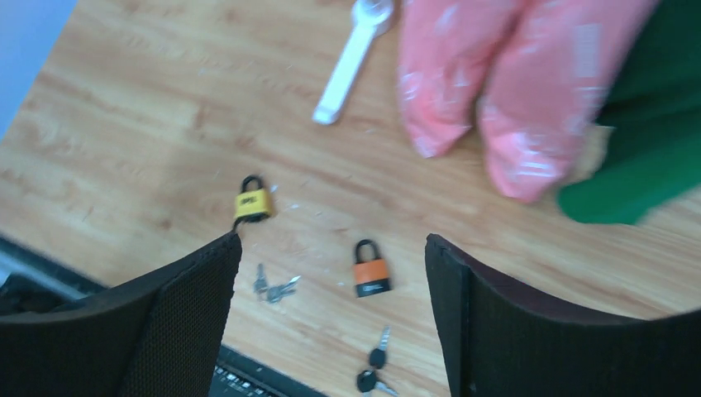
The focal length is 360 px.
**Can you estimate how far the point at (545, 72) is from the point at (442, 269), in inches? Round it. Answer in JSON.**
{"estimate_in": 7}

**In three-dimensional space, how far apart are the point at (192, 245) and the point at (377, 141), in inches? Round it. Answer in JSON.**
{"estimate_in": 12}

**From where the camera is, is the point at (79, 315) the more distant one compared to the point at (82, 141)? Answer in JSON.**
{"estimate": false}

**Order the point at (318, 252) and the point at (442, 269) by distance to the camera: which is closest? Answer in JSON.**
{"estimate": "point at (442, 269)"}

